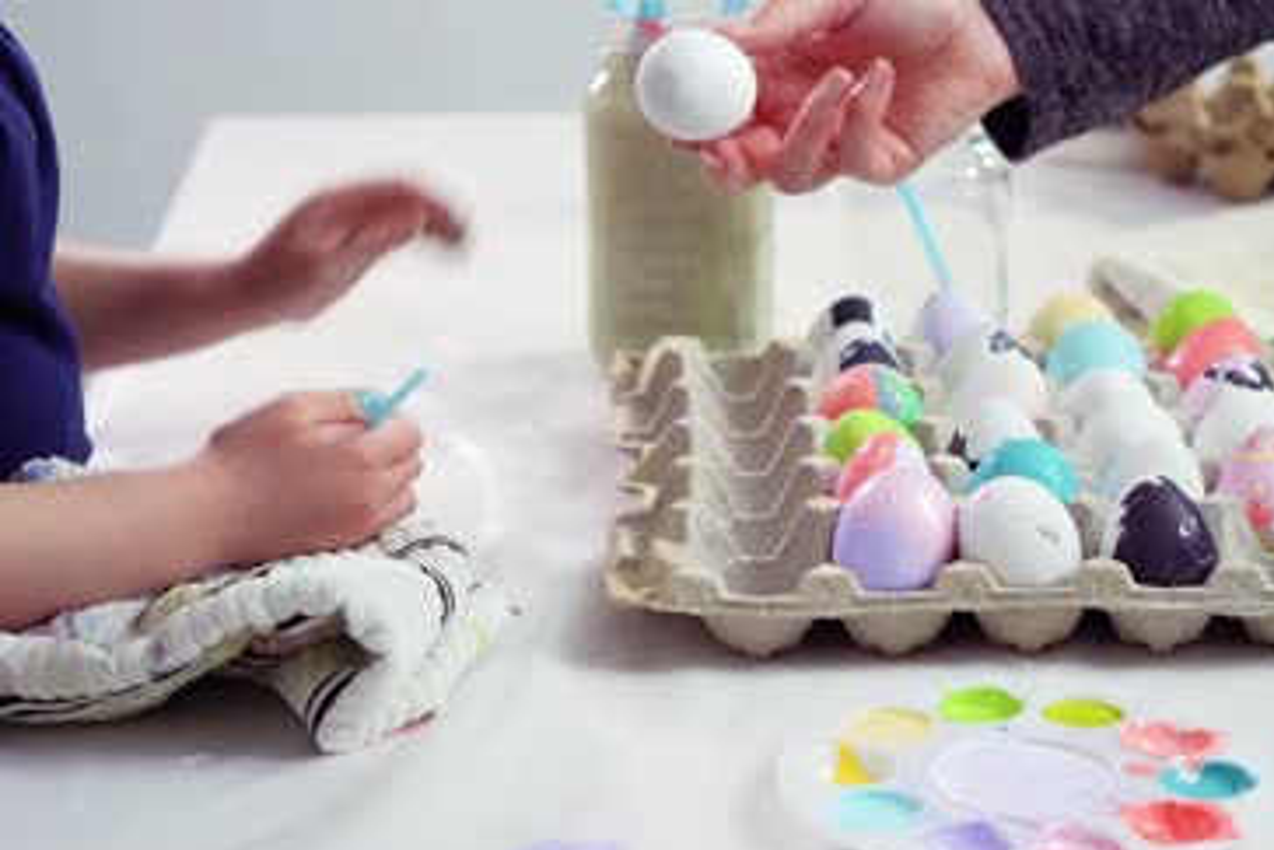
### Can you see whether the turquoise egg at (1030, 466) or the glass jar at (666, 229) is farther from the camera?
The glass jar.

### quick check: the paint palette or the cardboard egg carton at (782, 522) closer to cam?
The paint palette.

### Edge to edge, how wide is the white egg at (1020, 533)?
5 cm.

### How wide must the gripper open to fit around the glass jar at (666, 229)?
9 cm.

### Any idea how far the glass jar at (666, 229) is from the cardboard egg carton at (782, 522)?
29 cm.

